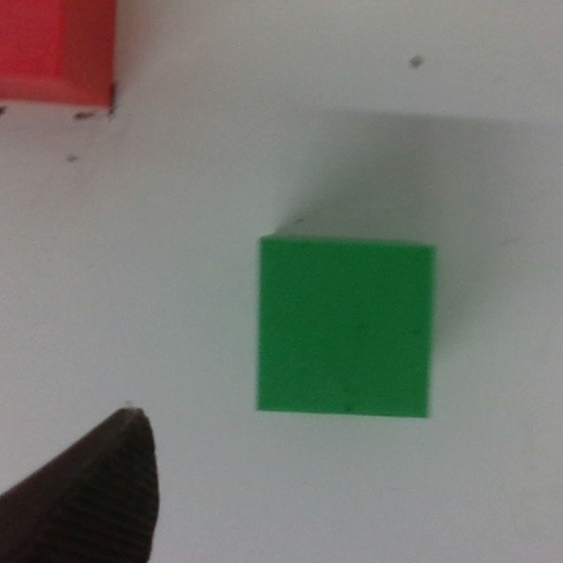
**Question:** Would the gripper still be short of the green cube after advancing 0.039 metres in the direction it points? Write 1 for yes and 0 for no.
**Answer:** 1

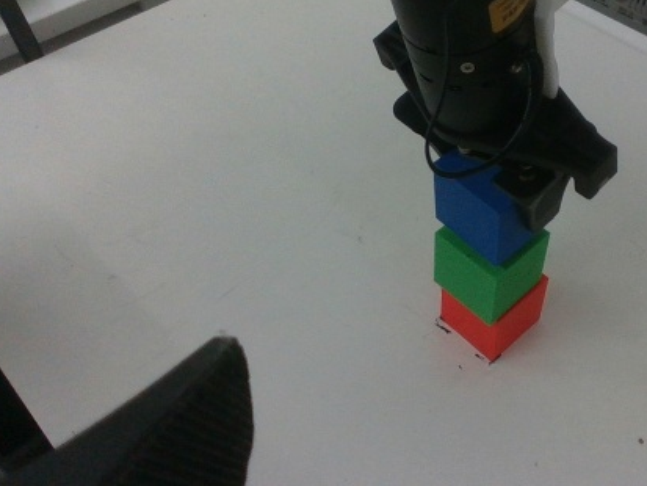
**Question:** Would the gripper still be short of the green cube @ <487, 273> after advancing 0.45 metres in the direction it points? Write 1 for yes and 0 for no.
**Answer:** 0

